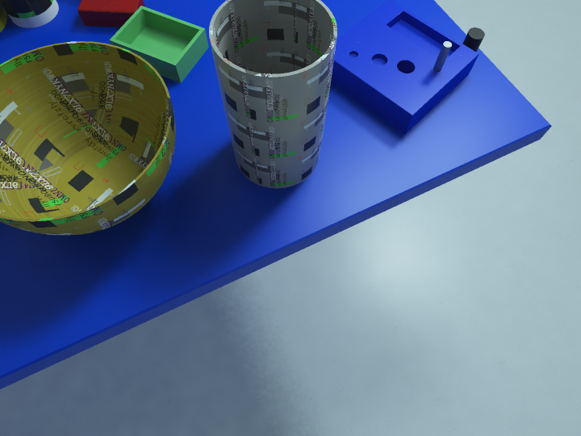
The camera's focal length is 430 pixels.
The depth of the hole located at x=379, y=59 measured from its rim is 7 mm.
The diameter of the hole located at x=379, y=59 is 18 mm.
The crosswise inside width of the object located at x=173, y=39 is 58 mm.
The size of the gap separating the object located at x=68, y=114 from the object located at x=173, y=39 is 72 mm.
